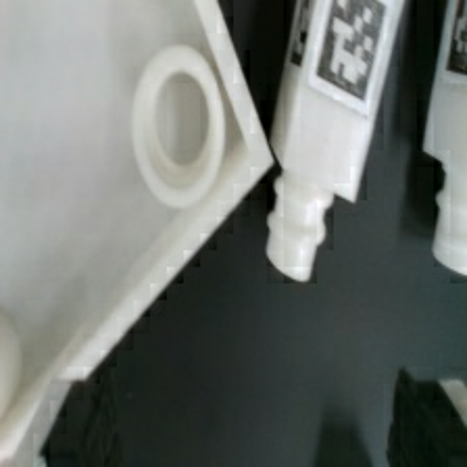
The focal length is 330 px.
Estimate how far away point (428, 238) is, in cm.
16.5
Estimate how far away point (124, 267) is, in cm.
15.6
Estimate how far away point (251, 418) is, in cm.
17.7
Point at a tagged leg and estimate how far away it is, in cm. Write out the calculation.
Position in the image: (328, 126)
Opposite edges: (273, 121), (368, 144)
Apparent size = sqrt((368 - 273)^2 + (144 - 121)^2) = 98 px
Actual size: about 3.6 cm
Depth = focal length * actual size / apparent size = 330 * 3.6 / 98 = 12.1 cm
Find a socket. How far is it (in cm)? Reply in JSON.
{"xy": [178, 126], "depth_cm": 14.4}
